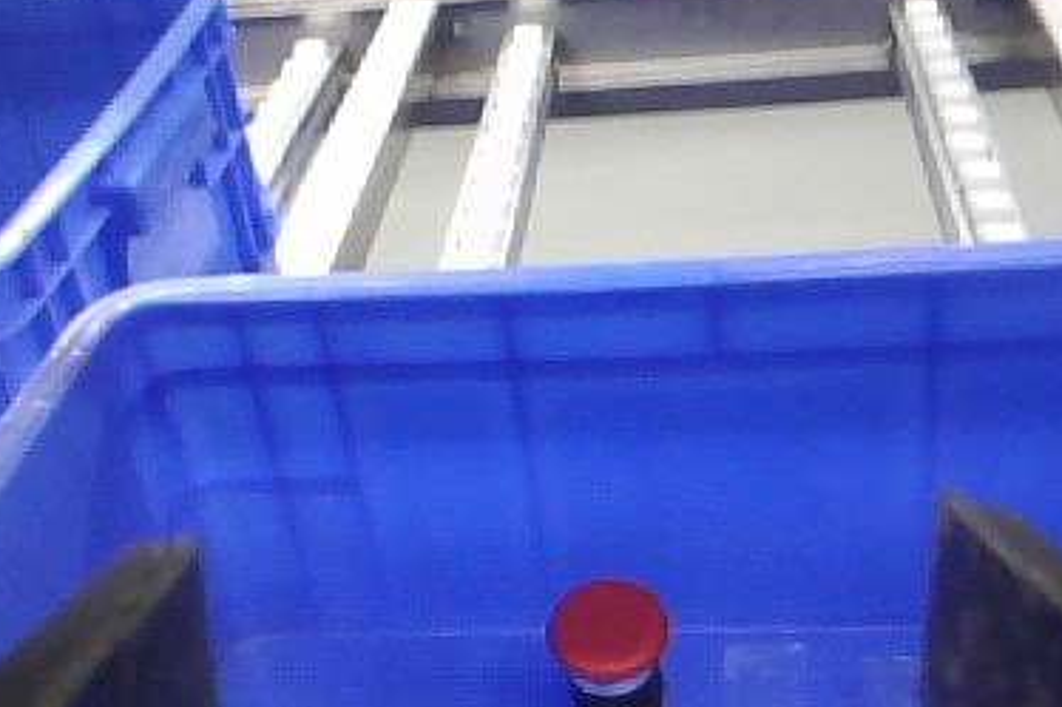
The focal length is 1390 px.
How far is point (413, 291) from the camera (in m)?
0.450
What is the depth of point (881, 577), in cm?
49.0
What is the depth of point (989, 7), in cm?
100.2
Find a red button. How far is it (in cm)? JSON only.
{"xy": [611, 628], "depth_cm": 42.7}
